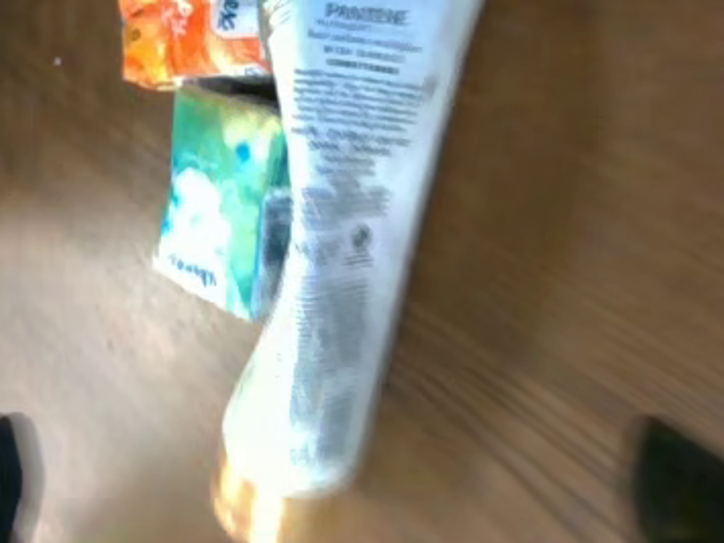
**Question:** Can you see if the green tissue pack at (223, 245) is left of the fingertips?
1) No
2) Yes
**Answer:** 2

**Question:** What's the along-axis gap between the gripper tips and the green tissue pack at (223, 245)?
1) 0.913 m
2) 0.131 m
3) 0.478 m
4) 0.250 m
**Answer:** 2

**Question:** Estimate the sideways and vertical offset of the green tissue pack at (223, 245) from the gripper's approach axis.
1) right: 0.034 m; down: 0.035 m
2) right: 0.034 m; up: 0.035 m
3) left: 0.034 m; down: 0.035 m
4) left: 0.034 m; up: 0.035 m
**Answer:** 3

